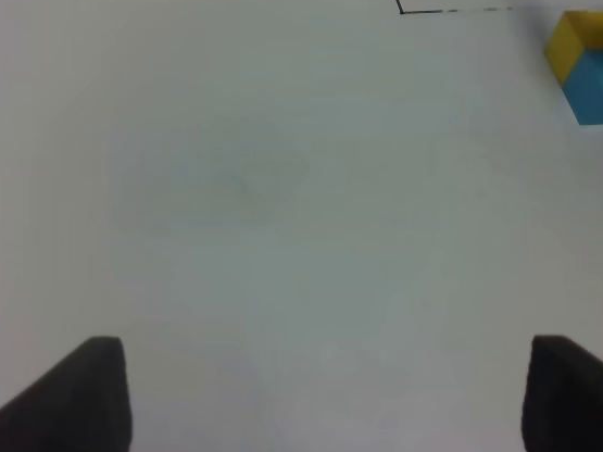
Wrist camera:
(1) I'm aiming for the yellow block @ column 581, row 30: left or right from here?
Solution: right
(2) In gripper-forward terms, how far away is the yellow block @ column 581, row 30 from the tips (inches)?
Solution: 15.3
